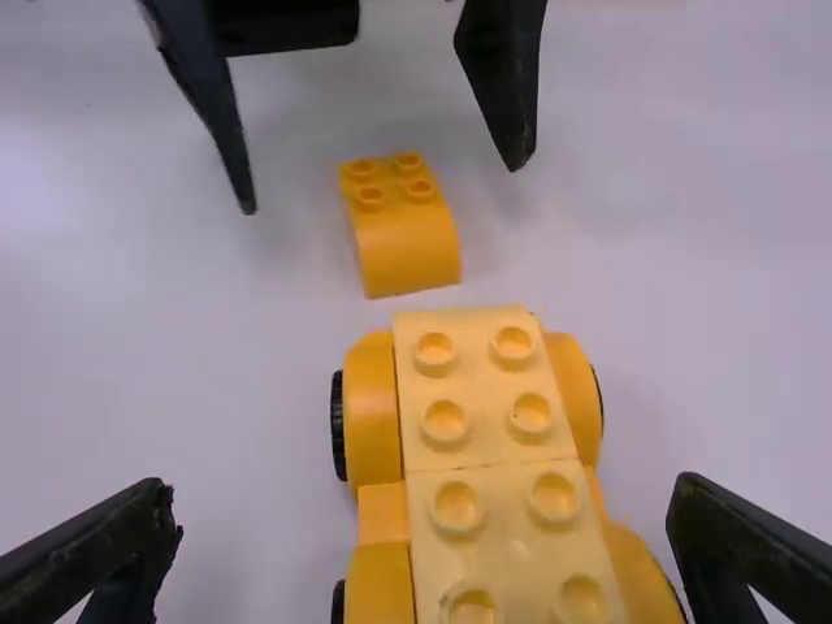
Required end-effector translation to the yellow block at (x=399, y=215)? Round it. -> Left by 0.01 m; up by 0.03 m; forward by 0.09 m
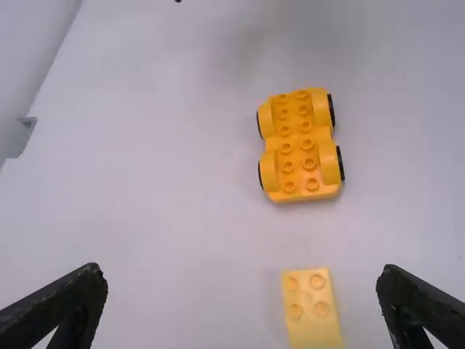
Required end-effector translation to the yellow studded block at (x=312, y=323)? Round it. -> Right by 0.04 m; down by 0.08 m; forward by 0.04 m
